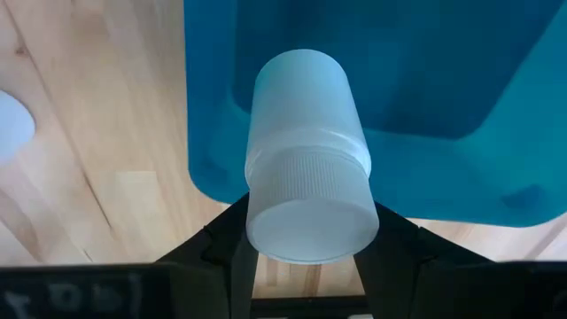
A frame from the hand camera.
- lens-to-white pill bottle distance: 0.08 m
- estimated width of the white pill bottle: 0.04 m
